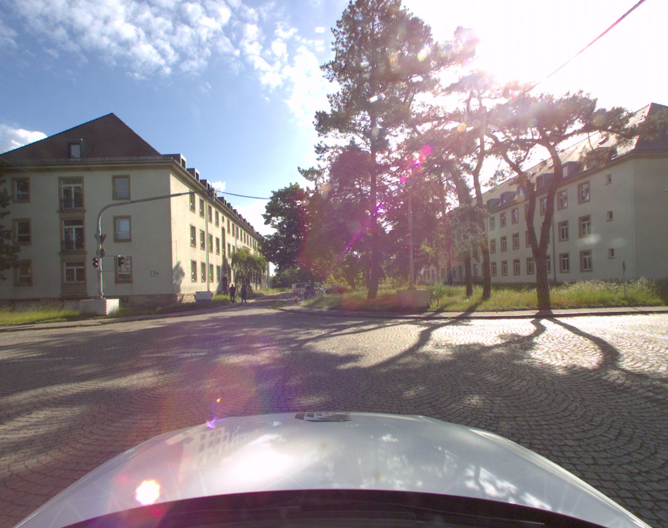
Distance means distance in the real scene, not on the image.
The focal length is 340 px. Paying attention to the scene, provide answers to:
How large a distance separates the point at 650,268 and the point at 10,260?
51.4 meters

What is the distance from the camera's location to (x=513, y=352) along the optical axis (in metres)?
7.13

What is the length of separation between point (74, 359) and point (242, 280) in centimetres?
4233

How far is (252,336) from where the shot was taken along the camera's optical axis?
9835 mm

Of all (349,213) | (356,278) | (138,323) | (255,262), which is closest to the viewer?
(138,323)

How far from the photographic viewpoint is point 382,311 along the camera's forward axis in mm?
17715

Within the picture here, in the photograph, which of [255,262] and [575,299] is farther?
[255,262]

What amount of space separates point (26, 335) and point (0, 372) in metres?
7.45

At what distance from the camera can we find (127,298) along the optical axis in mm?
27737

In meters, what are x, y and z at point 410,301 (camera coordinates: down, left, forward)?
(1.95, -3.85, 17.62)

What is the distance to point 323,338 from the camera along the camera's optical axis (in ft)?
30.5

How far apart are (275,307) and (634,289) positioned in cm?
2028

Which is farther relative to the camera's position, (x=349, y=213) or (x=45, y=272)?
(x=45, y=272)

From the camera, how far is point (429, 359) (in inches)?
259

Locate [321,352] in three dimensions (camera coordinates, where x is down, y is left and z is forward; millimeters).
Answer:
(1958, 314, 7489)

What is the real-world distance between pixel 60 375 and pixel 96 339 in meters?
4.94

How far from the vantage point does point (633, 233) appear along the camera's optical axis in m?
31.3

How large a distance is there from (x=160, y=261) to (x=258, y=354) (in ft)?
79.8

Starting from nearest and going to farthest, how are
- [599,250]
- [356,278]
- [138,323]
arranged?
[138,323] → [599,250] → [356,278]

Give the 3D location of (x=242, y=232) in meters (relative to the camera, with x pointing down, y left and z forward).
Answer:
(-5.22, 15.97, 58.00)

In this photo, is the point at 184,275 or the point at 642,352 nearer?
the point at 642,352

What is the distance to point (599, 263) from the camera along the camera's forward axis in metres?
34.8

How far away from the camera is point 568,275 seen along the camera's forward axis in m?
38.8
